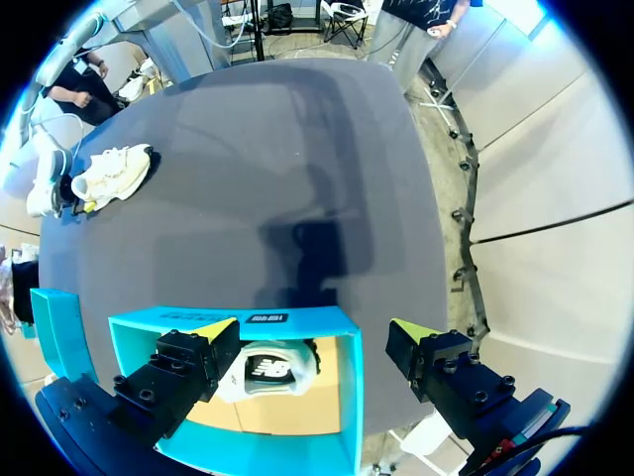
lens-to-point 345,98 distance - 41.0 centimetres
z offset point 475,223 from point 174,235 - 71.4 centimetres
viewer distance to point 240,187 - 36.7 centimetres
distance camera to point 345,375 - 26.8 centimetres
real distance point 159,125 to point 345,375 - 69.8 centimetres
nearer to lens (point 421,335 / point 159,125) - point 421,335
